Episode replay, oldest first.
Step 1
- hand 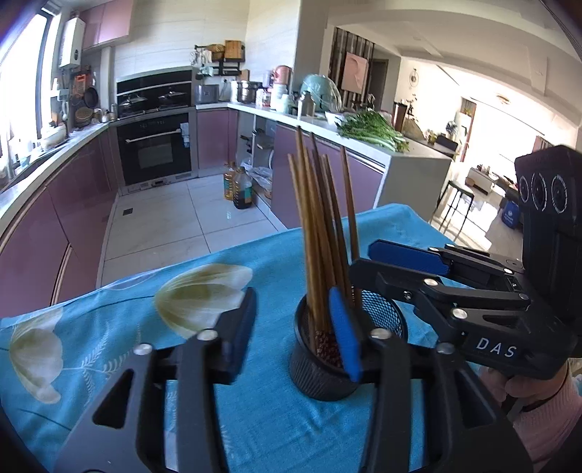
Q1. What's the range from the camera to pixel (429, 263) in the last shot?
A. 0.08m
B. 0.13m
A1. B. 0.13m

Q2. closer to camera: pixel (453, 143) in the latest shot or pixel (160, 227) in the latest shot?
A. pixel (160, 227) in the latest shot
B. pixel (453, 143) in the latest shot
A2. A. pixel (160, 227) in the latest shot

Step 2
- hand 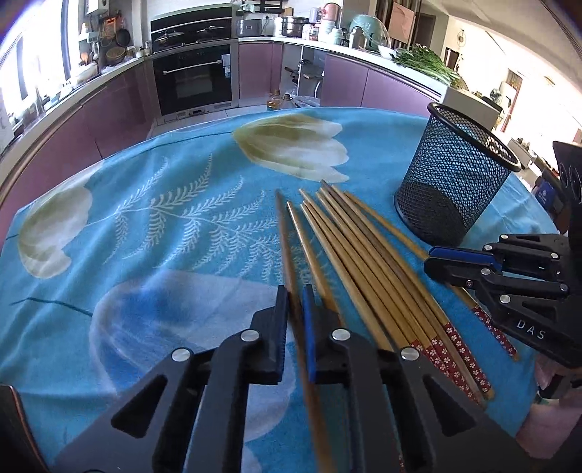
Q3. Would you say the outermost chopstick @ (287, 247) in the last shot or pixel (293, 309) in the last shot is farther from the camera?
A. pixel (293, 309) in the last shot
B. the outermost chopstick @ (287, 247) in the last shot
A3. B. the outermost chopstick @ (287, 247) in the last shot

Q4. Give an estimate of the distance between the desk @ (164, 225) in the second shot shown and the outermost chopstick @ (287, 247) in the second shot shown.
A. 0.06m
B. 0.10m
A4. B. 0.10m

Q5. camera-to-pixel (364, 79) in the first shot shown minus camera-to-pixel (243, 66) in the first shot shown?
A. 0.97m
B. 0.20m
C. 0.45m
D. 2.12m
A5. A. 0.97m

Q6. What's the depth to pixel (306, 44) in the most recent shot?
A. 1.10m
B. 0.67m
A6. A. 1.10m

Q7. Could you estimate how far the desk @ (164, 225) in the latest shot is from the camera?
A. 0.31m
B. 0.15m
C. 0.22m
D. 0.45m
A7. B. 0.15m

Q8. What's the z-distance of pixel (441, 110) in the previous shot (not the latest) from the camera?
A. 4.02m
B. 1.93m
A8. A. 4.02m

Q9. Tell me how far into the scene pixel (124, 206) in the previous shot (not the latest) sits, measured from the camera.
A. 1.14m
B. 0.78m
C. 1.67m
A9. C. 1.67m

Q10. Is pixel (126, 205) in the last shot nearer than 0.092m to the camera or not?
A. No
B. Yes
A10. A. No

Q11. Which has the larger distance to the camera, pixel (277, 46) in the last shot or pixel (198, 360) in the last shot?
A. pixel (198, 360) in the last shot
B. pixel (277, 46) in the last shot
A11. B. pixel (277, 46) in the last shot

